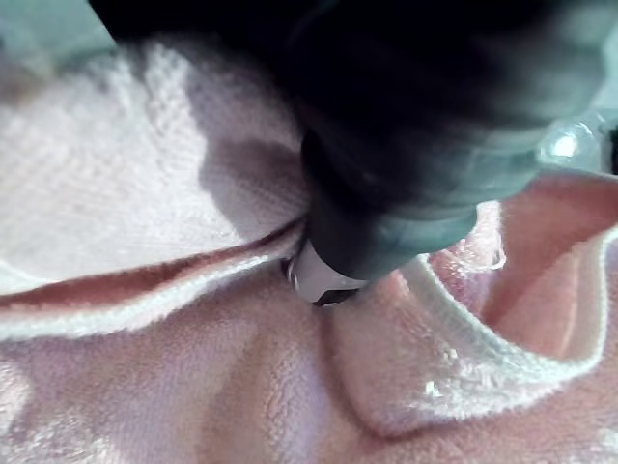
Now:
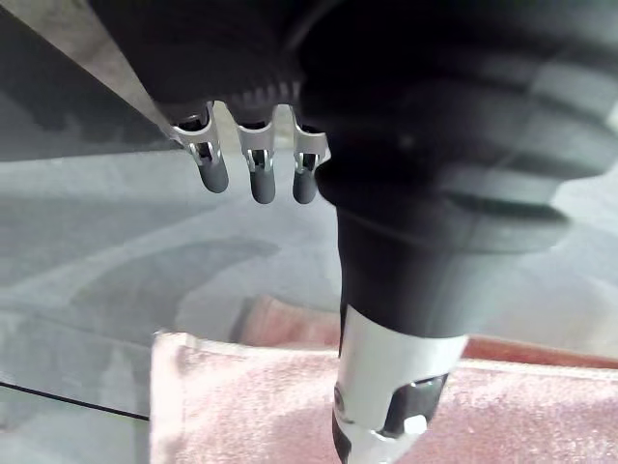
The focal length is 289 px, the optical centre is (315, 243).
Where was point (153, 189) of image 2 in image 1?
out of view
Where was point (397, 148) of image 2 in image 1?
on the gripper
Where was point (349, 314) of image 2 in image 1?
on the gripper
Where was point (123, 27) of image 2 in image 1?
on the gripper
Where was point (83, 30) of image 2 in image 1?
out of view
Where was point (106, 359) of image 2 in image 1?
out of view
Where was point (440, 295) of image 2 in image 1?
moved
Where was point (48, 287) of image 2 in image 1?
out of view
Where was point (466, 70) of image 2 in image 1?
on the gripper
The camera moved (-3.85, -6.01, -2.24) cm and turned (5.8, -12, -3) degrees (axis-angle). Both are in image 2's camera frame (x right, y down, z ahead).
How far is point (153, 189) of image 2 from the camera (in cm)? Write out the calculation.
Same point in image 1: out of view, so can't triangulate
Depth by eye ≈ 22.7 cm
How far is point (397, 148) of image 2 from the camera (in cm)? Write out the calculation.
Same point in image 1: it moves with the camera, so can't triangulate
Depth by eye ≈ 5.3 cm
